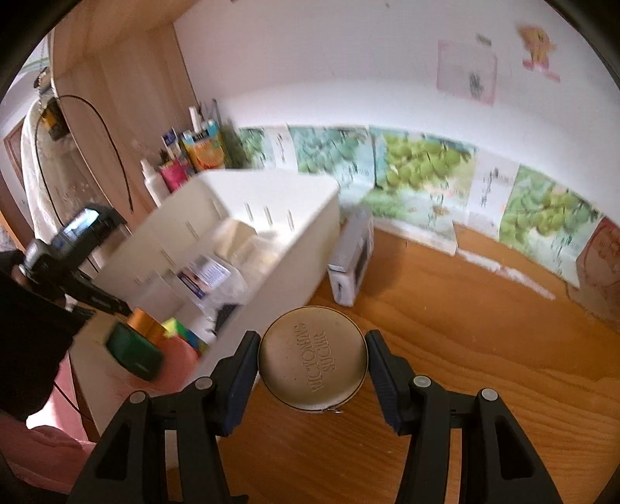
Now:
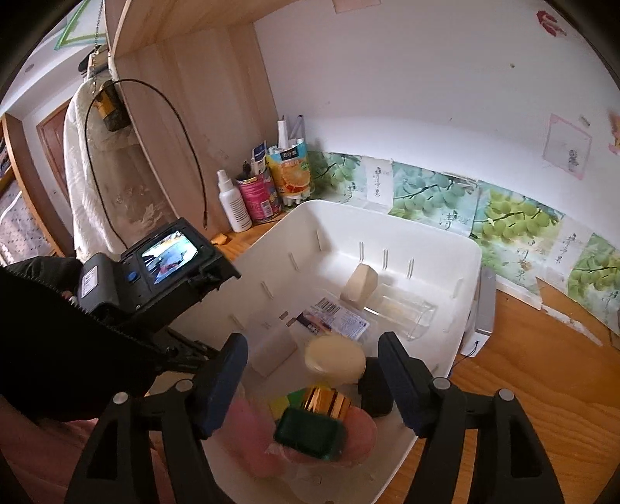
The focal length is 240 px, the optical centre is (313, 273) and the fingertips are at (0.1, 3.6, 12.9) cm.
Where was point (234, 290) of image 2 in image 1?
[136, 256]
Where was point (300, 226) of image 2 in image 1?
[196, 197]
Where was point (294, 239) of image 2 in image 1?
[190, 209]
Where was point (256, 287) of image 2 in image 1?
[157, 254]
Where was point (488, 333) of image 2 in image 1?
[346, 271]
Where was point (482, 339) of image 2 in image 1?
[345, 281]
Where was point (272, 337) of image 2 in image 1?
[153, 289]
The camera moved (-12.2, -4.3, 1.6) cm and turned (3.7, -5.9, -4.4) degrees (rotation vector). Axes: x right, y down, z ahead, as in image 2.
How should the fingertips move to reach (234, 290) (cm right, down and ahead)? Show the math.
Match in image 1: (136, 256)
Lens distortion: too large to triangulate
Depth ≈ 27.4 cm
Right of the camera ≈ -9.4 cm
Down from the camera ≈ 2.1 cm
From the fingertips = (right, down, depth) − fingertips = (-9.4, 2.1, 27.4) − (0.1, 3.6, 12.9) = (-9.5, -1.5, 14.5) cm
Between the fingers? no
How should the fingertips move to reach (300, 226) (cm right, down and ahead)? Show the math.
Match in image 1: (196, 197)
Lens distortion: too large to triangulate
Depth ≈ 33.7 cm
Right of the camera = (x − centre x) × depth / focal length = (300 − 313) × 33.7 / 240 = -1.8 cm
Down from the camera = (y − centre y) × depth / focal length = (226 − 273) × 33.7 / 240 = -6.6 cm
From the fingertips = (right, down, depth) − fingertips = (-1.8, -6.6, 33.7) − (0.1, 3.6, 12.9) = (-1.9, -10.2, 20.8) cm
Between the fingers? no
